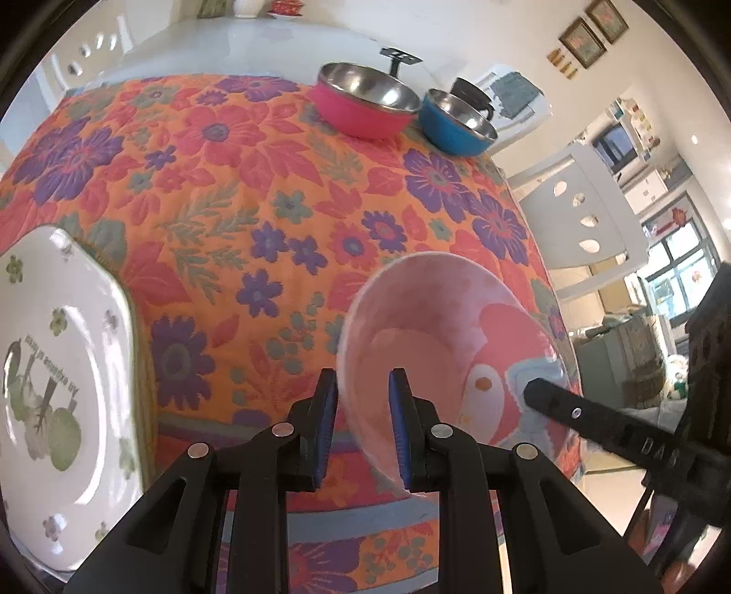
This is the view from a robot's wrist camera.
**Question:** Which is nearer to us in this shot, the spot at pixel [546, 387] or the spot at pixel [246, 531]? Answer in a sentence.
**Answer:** The spot at pixel [246, 531] is nearer.

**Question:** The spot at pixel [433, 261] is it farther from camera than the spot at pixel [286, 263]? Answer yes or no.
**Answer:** no

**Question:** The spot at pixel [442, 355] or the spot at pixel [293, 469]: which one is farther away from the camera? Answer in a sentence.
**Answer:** The spot at pixel [442, 355] is further.

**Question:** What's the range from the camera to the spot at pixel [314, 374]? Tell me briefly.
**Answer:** 16.6 centimetres from the camera.

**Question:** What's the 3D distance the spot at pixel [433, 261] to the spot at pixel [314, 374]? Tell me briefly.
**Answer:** About 9.9 centimetres, straight-line.

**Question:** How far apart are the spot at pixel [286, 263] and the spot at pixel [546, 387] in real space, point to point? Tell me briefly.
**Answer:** Roughly 18.4 centimetres in a straight line.

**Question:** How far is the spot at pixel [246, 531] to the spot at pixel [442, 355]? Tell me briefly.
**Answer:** Best guess: 17.2 centimetres.

